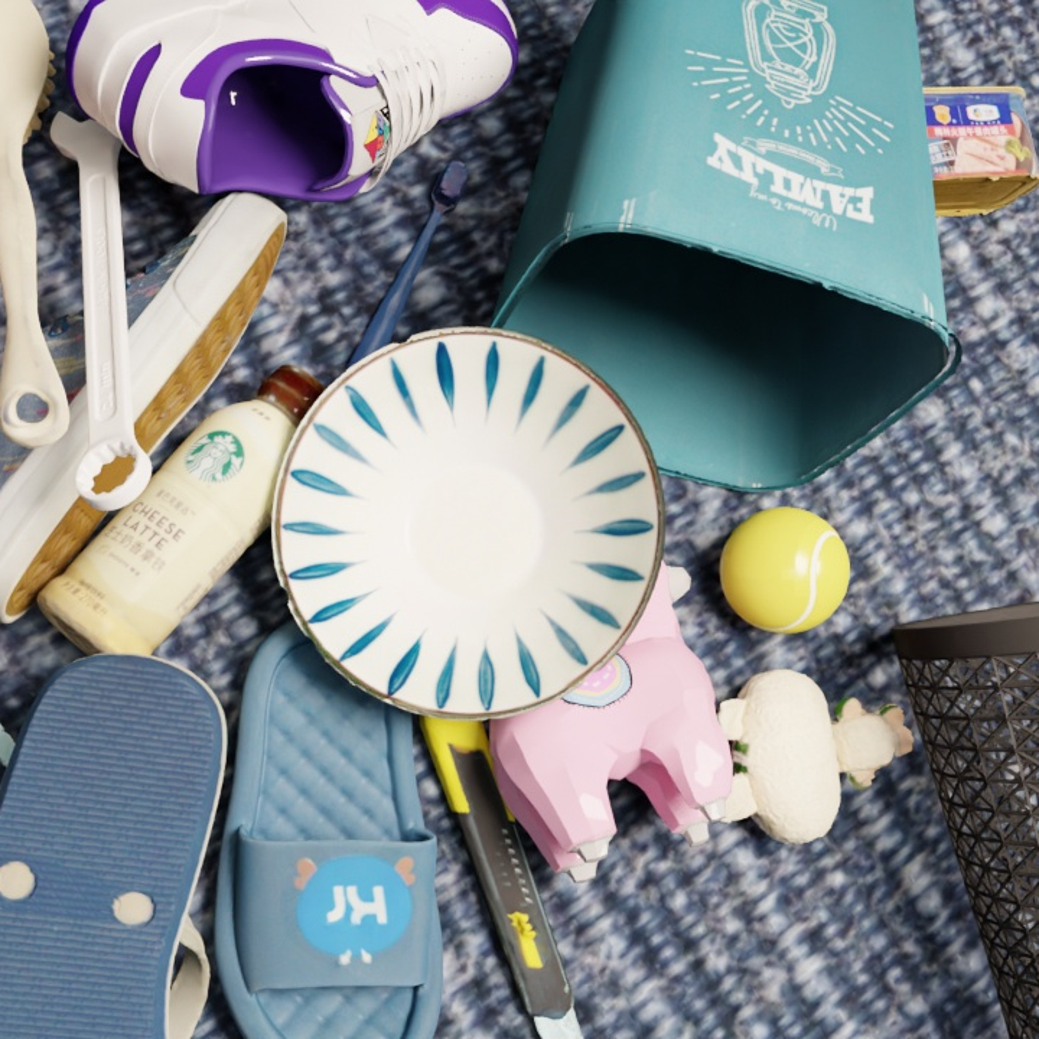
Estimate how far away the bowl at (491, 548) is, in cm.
62.5
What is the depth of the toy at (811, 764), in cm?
67.0
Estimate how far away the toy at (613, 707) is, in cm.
63.7
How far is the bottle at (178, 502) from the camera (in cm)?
61.5
